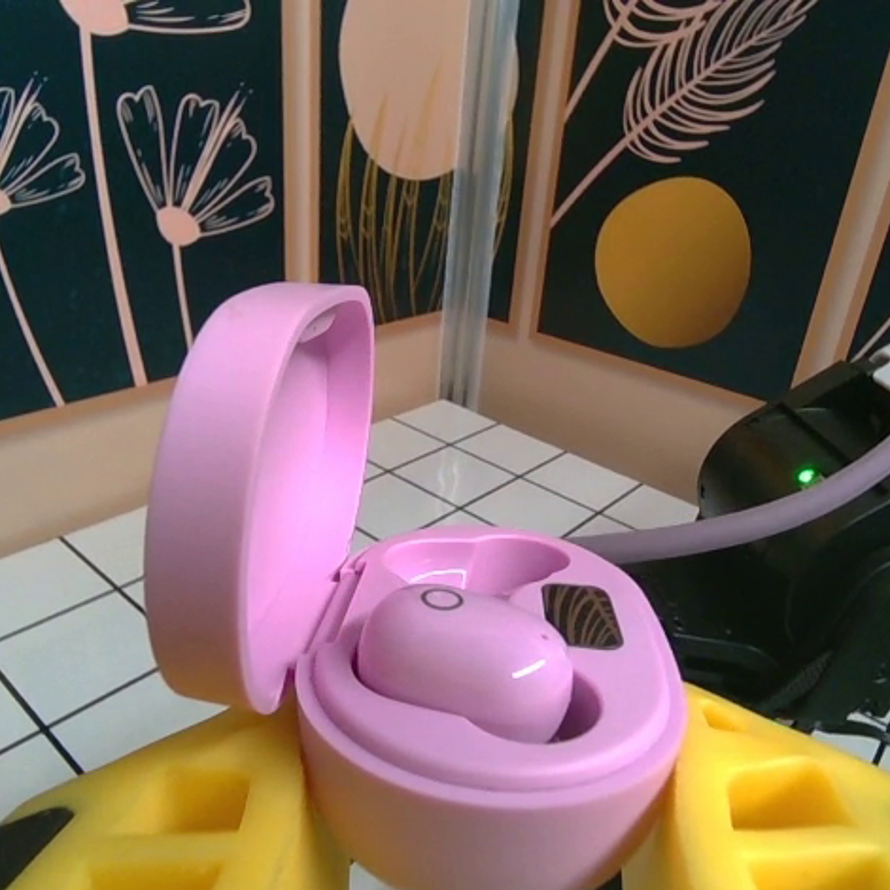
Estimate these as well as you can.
Q: If this image were projected onto a see-through screen, is the lid on the left or right for viewers behind the screen?
A: right
Q: If pixel rows were numbered from the bottom of the photo upward, which of the lid or the earbud located at (475, 656) would sit on a higher-numbered row?
A: the lid
Q: A cursor meant for the lid was placed on the earbud located at (475, 656) by mistake. Which direction, as seen in this photo, corrects it: right or left?
A: left
